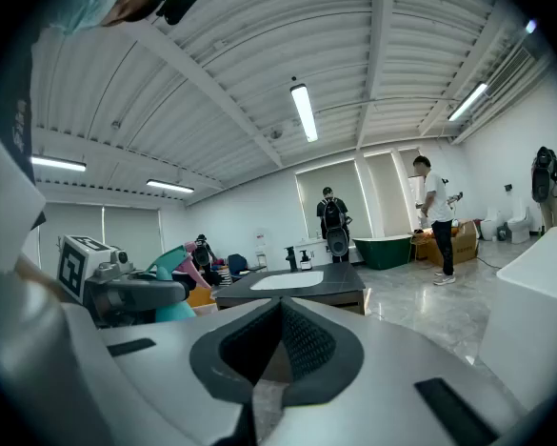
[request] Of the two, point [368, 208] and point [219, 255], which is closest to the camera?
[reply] point [368, 208]
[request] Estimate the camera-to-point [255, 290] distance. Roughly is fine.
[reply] about 0.8 m
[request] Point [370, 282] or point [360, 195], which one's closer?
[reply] point [370, 282]
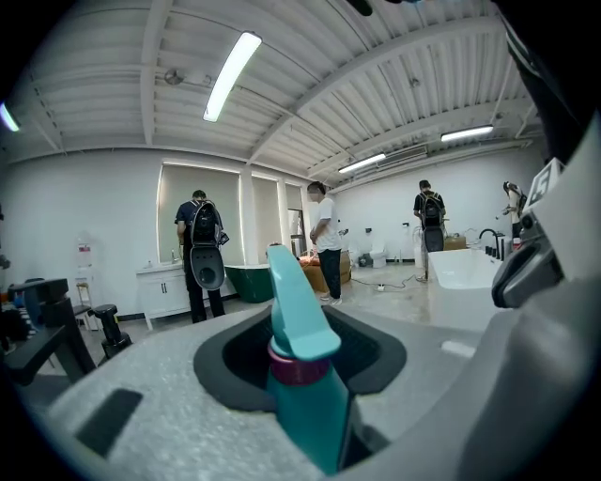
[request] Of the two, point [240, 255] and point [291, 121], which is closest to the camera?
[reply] point [291, 121]
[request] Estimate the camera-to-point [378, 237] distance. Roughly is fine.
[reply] about 4.1 m
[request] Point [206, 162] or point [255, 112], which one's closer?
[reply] point [255, 112]
